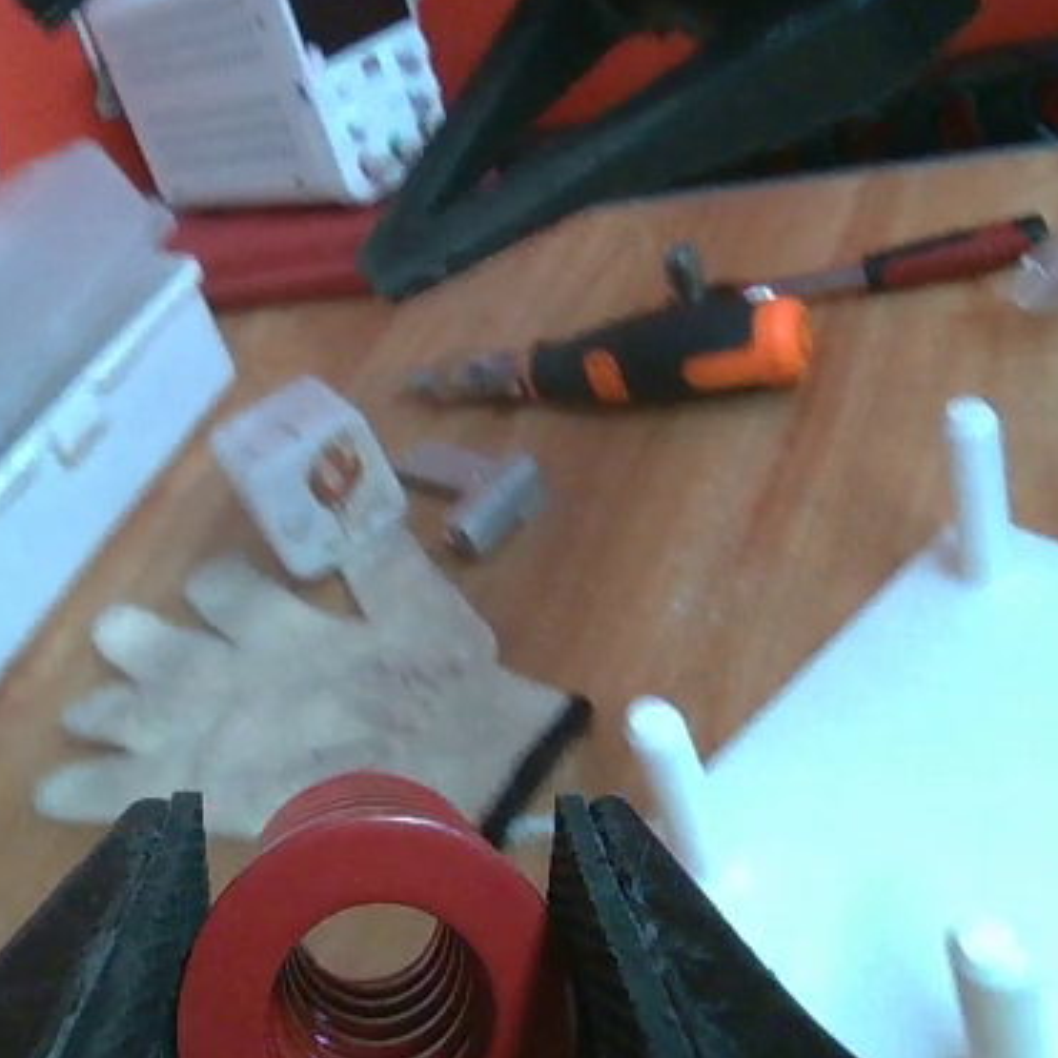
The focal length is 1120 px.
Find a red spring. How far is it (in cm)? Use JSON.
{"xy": [458, 1042], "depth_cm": 8.8}
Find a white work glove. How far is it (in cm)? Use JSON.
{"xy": [275, 701], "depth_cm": 40.5}
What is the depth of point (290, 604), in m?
0.445
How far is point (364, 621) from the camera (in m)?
0.422
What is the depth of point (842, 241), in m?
0.506
